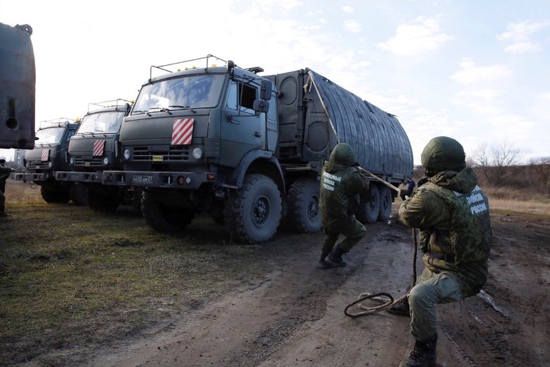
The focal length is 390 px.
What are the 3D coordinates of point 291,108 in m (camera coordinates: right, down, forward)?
(0.38, -1.71, 8.96)

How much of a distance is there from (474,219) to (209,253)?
393 centimetres

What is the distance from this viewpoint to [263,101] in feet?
21.9

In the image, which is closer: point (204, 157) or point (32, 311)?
point (32, 311)

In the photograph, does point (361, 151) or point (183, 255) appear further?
point (361, 151)

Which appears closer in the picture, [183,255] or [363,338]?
[363,338]

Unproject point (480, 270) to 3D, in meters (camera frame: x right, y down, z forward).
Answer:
(1.48, 0.62, 2.84)

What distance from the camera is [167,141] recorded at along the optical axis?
240 inches

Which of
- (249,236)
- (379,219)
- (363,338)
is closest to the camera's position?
(363,338)

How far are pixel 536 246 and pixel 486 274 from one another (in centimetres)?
702

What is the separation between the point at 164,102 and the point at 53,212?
5343 mm

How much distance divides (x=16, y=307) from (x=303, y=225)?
5412mm

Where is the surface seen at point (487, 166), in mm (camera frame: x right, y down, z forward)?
(25589, -2042, 47261)

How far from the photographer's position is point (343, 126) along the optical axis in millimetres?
9045

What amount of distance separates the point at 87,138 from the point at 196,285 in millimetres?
6941

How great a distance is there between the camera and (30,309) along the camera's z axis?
11.0 feet

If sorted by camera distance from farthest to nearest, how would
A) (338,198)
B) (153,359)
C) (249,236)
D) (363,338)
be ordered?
(249,236), (338,198), (363,338), (153,359)

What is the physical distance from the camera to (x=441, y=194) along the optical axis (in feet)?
9.19

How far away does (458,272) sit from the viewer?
111 inches

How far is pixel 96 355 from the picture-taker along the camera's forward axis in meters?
2.69

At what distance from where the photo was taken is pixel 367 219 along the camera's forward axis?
10.8 m

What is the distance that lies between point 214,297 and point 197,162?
95.8 inches

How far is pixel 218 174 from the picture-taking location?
608 centimetres
